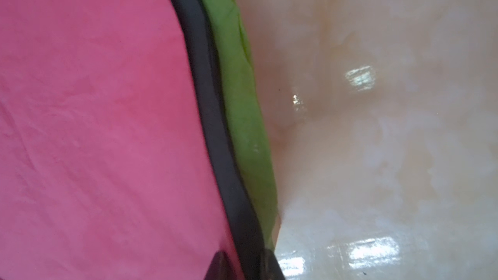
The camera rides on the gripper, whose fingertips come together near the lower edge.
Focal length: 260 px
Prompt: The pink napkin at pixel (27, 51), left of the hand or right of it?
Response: Left.

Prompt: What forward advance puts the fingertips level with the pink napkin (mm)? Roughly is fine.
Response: Approx. 49 mm.

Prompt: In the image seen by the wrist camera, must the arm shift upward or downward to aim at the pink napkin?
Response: Up.

